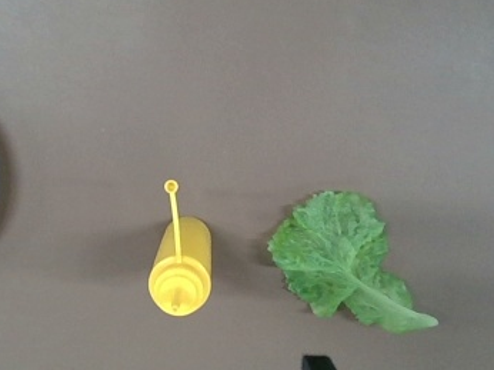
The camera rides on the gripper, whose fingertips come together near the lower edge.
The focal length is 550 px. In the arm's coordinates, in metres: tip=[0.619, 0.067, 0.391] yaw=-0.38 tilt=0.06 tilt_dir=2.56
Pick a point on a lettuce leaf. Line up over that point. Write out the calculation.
Lettuce leaf: pixel (330, 246)
Going straight down, the gripper lands at: (189, 185)
Error right in the image: about 0.137 m
Error up in the image: about -0.057 m
Image right, in the arm's axes = (cos(yaw), sin(yaw)) = (cos(-0.38), sin(-0.38)) = (0.929, -0.371)
Image up, in the arm's axes = (-sin(yaw), cos(yaw)) = (0.371, 0.929)
Move = error right * image right + error up * image up = 0.137 * (0.929, -0.371) + (-0.057) * (0.371, 0.929) = (0.106, -0.104) m
New position = tip + move = (0.619, 0.067) + (0.106, -0.104) = (0.725, -0.037) m
Distance to move = sqrt(0.106^2 + (-0.104)^2) = 0.148 m
Lined up already (within 0.02 m)? 0.148 >= 0.02, so no
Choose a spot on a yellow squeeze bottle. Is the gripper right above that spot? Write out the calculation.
Yellow squeeze bottle: pixel (182, 272)
Going straight down, the gripper lands at: (189, 185)
Error right in the image: about -0.001 m
Error up in the image: about -0.044 m
Image right, in the arm's axes = (cos(yaw), sin(yaw)) = (cos(-0.38), sin(-0.38)) = (0.929, -0.371)
Image up, in the arm's axes = (-sin(yaw), cos(yaw)) = (0.371, 0.929)
Move = error right * image right + error up * image up = -0.001 * (0.929, -0.371) + (-0.044) * (0.371, 0.929) = (-0.017, -0.041) m
New position = tip + move = (0.619, 0.067) + (-0.017, -0.041) = (0.602, 0.026) m
Distance to move = sqrt((-0.017)^2 + (-0.041)^2) = 0.044 m
Lined up (within 0.02 m)? 0.044 >= 0.02, so no
